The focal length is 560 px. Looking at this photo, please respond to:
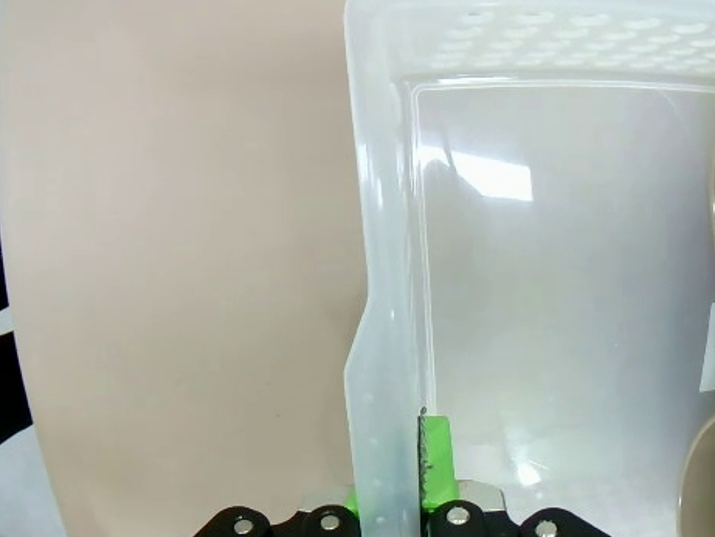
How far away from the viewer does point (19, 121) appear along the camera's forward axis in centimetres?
30.1

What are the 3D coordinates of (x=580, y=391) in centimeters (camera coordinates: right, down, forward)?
(9.5, 5.2, 22.3)

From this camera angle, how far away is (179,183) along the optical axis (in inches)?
10.72

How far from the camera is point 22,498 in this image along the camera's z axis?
1.766 m

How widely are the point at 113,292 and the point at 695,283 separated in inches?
11.65

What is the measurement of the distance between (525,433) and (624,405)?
0.046 meters

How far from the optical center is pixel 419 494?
0.118m

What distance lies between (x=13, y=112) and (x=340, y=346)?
0.832ft

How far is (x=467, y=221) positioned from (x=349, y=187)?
0.057 metres

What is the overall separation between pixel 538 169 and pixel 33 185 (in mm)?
288

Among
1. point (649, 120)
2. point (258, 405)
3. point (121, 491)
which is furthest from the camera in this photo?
point (121, 491)

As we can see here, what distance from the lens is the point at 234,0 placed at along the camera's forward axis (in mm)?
242

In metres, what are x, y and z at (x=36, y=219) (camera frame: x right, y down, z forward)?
(-0.200, -0.033, 0.311)

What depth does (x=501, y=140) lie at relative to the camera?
20.9 cm

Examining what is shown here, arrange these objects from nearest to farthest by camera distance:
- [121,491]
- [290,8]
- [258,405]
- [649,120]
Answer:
[649,120] < [290,8] < [258,405] < [121,491]

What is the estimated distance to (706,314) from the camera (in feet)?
0.672

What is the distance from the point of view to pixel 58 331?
325 mm

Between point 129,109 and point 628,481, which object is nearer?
point 628,481

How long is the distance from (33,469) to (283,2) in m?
2.011

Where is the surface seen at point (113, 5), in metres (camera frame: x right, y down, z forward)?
(-0.133, -0.143, 0.263)

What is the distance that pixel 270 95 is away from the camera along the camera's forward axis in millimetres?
247

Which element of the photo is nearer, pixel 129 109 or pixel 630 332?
pixel 630 332
